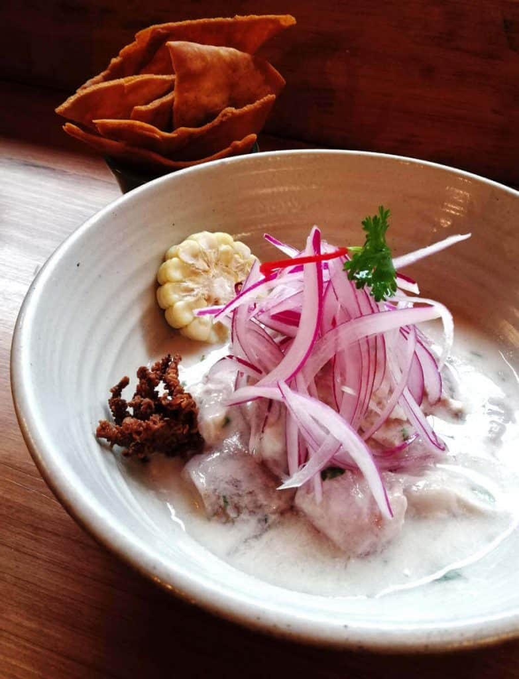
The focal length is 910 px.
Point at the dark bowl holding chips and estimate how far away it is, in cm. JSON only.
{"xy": [140, 174], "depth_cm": 45.2}
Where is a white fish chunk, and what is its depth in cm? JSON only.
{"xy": [354, 513], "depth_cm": 33.3}
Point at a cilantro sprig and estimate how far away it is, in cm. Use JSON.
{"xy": [374, 258], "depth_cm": 33.8}
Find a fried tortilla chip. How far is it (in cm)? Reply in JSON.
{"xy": [191, 32], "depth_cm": 45.8}
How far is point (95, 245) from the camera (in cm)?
38.5
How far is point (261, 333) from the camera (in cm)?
36.8
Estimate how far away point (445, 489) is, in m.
0.35
